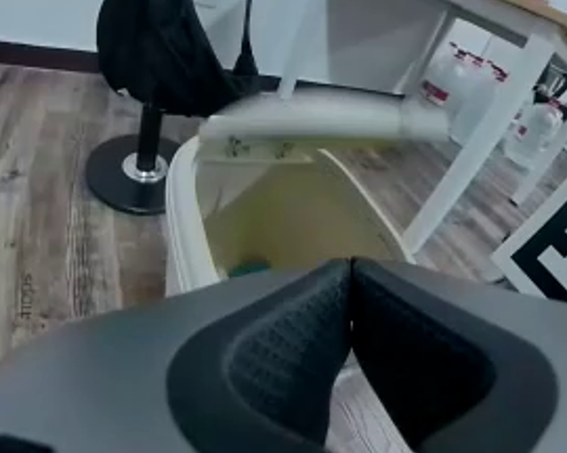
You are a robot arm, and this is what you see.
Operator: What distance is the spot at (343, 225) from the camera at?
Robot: Maybe 439 mm.
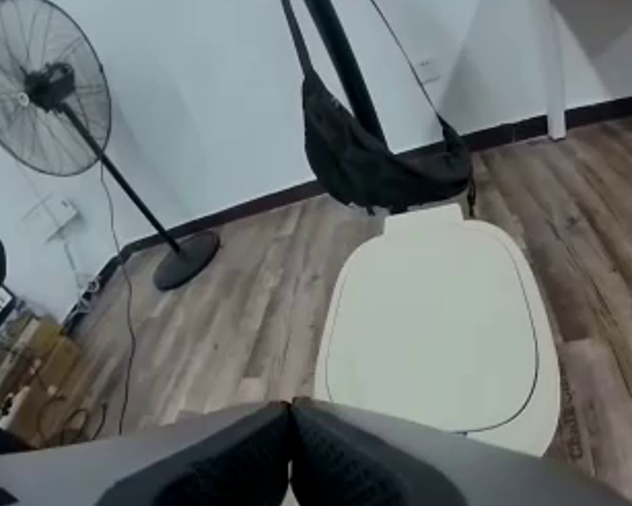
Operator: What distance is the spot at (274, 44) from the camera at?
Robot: Maybe 1115 mm.
